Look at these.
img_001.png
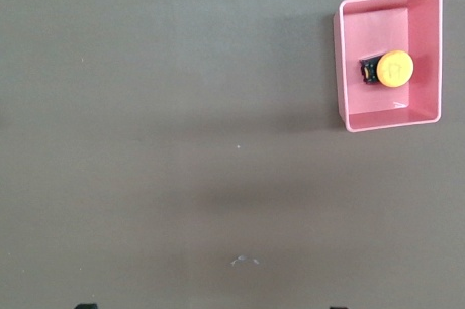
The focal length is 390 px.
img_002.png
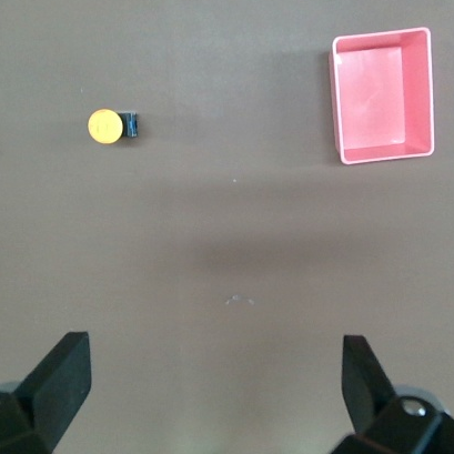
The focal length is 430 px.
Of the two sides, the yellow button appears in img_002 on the left.
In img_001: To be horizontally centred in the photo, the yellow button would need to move left.
